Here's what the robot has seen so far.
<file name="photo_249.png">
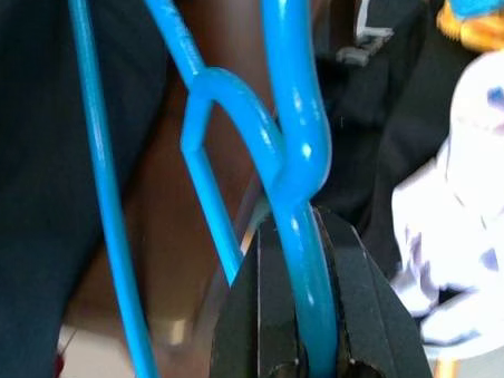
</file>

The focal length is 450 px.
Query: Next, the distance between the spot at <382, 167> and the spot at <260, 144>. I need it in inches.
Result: 12.7 inches
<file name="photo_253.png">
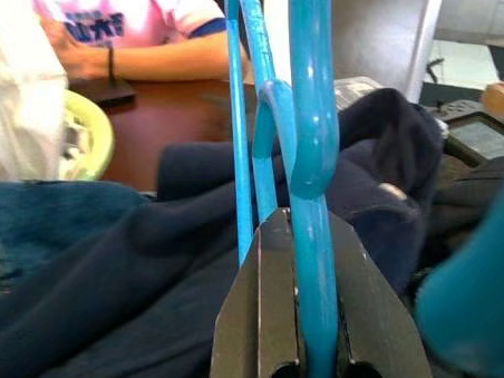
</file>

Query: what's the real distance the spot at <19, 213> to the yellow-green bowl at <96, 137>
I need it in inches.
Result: 5.2 inches
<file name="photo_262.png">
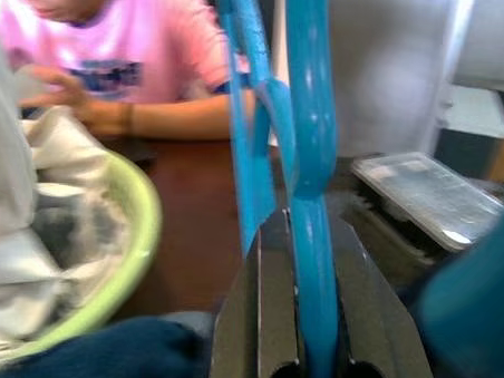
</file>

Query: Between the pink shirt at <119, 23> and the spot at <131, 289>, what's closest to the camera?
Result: the spot at <131, 289>
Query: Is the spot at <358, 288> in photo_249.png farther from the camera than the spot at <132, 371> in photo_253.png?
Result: no
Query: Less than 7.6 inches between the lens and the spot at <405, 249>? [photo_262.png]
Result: no
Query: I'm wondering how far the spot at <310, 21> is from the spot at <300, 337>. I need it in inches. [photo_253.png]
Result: 1.8 inches
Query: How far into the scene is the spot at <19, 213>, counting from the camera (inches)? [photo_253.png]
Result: 9.9 inches
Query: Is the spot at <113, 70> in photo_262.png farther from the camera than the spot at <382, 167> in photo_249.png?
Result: yes
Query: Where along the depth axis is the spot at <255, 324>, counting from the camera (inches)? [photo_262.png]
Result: 2.8 inches
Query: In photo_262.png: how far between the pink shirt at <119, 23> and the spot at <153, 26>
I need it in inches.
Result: 2.4 inches
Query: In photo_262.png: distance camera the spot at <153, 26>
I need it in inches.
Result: 28.3 inches
